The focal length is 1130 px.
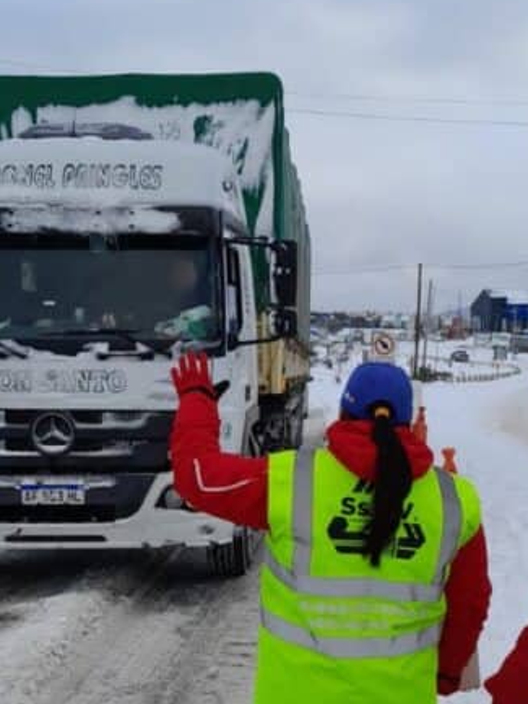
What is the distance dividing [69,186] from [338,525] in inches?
214

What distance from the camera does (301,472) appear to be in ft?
9.46

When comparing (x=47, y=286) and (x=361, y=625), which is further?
(x=47, y=286)

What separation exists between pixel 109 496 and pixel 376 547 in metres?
4.74

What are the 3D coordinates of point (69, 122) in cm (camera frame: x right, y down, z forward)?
(-176, -205, 1036)

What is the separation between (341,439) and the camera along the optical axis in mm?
2836

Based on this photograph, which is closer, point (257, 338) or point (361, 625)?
point (361, 625)

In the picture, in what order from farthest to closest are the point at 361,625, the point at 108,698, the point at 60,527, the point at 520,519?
the point at 520,519 → the point at 60,527 → the point at 108,698 → the point at 361,625

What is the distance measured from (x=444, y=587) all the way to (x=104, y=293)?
5074 mm

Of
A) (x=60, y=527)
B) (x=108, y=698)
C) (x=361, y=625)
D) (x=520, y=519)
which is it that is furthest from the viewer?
(x=520, y=519)

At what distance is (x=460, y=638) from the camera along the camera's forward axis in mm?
2950

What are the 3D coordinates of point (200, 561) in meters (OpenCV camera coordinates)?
(-0.53, 1.74, 9.25)

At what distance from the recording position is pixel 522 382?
63397 mm

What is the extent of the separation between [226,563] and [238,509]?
5.63m

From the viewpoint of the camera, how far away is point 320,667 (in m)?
2.81

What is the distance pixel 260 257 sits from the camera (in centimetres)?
949

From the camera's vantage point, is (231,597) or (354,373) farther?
(231,597)

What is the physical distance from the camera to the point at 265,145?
10736mm

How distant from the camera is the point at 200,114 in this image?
10.8 meters

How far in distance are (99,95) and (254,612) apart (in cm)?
527

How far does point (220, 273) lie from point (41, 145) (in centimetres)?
155

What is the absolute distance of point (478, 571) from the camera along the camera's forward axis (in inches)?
116

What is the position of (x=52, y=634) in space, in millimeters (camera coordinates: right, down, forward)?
(-1238, 1656, 6488)
